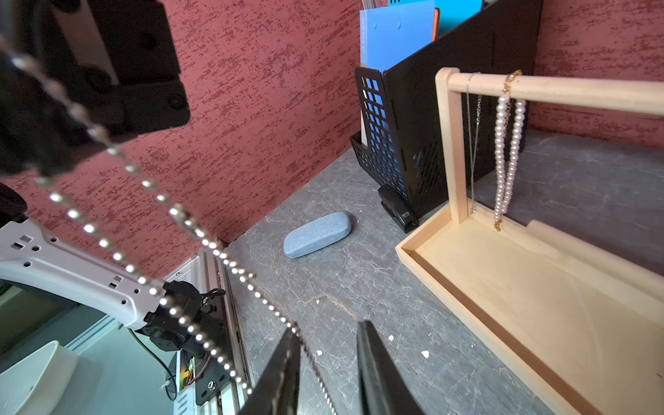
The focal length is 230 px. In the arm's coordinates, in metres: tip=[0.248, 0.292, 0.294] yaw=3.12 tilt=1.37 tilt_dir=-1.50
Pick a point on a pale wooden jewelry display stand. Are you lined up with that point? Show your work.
Pale wooden jewelry display stand: pixel (504, 287)
Going straight down, the gripper lands: below the picture
Gap right in the picture ~ 0.147 m
Gap up in the picture ~ 0.143 m
Picture right, in the arm's axes = (cos(yaw), sin(yaw)) = (cos(3.12), sin(3.12)) = (-1.000, 0.022)
Picture up, in the arm's axes = (-sin(yaw), cos(yaw)) = (-0.022, -1.000)
Move = gap right * picture right + gap up * picture up = 0.147 * (-1.000, 0.022) + 0.143 * (-0.022, -1.000) = (-0.150, -0.140) m
Goal = tip + move = (0.248, 0.292) + (-0.150, -0.140) = (0.098, 0.152) m
Distance to move = sqrt((-0.150)**2 + (-0.140)**2) = 0.205 m
Lined up (within 0.02 m)? 0.205 >= 0.02, so no
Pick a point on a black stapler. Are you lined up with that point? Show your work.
Black stapler: pixel (396, 211)
Going straight down, the gripper lands: below the picture
Gap right in the picture ~ 0.040 m
Gap up in the picture ~ 0.296 m
Picture right, in the arm's axes = (cos(yaw), sin(yaw)) = (cos(3.12), sin(3.12)) = (-1.000, 0.022)
Picture up, in the arm's axes = (-sin(yaw), cos(yaw)) = (-0.022, -1.000)
Move = gap right * picture right + gap up * picture up = 0.040 * (-1.000, 0.022) + 0.296 * (-0.022, -1.000) = (-0.047, -0.295) m
Goal = tip + move = (0.248, 0.292) + (-0.047, -0.295) = (0.201, -0.003) m
Distance to move = sqrt((-0.047)**2 + (-0.295)**2) = 0.299 m
Lined up (within 0.02 m)? 0.299 >= 0.02, so no
